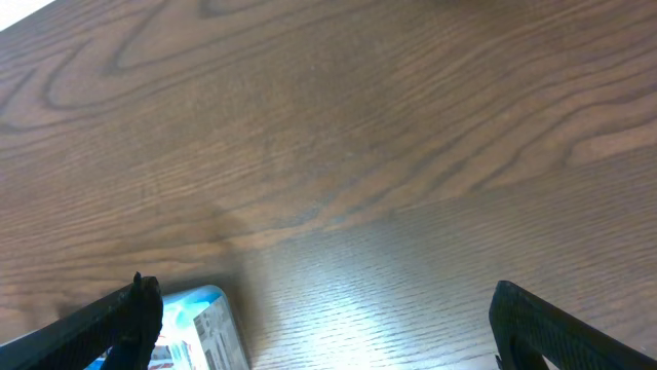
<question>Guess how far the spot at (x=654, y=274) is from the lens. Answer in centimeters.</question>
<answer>26.5 cm</answer>
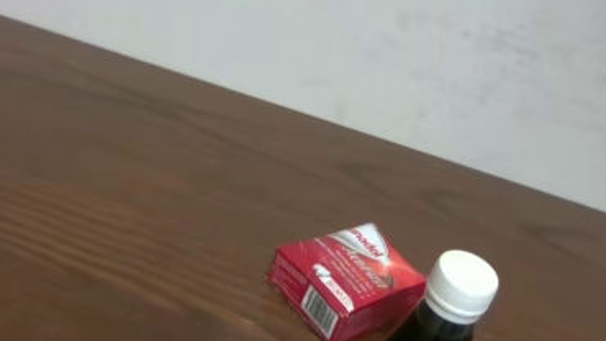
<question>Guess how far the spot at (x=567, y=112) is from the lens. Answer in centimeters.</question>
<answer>57.1 cm</answer>
